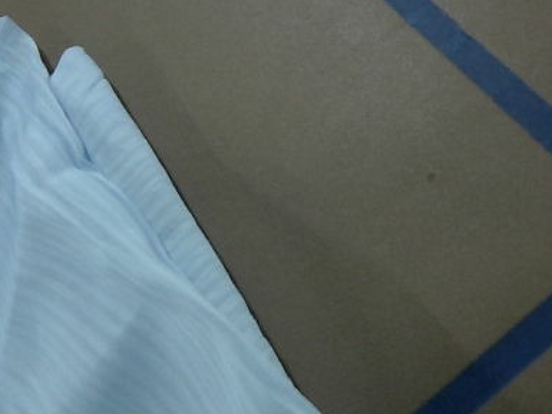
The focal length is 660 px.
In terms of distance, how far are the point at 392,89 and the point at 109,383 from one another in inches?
4.95

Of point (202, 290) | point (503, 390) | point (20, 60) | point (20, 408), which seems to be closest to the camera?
point (503, 390)

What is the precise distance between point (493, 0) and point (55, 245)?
161mm

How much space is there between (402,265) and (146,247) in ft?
0.256

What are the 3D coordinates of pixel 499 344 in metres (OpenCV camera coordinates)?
(0.061, 0.037, 0.178)

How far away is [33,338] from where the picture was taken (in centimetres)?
22.3

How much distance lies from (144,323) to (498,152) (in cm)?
11.7

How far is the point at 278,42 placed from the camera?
22.4cm

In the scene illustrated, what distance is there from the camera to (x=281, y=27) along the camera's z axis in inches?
8.83

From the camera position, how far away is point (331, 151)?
20.8cm

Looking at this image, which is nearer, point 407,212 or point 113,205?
point 407,212

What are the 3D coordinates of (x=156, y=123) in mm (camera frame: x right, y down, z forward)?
(-42, -29, 234)

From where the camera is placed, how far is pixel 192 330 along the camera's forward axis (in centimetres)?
19.5

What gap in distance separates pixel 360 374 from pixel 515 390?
42mm

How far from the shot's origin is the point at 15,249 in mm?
233

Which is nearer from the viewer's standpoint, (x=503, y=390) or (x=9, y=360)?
(x=503, y=390)

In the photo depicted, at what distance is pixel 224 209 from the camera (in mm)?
217

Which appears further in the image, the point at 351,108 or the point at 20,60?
the point at 20,60

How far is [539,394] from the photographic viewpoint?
0.565 feet

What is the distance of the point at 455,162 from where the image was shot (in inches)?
7.60

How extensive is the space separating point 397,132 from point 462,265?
1.78 inches

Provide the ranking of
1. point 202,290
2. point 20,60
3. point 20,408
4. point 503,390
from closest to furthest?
1. point 503,390
2. point 202,290
3. point 20,408
4. point 20,60

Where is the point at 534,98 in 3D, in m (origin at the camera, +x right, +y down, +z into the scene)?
(0.075, -0.032, 0.188)
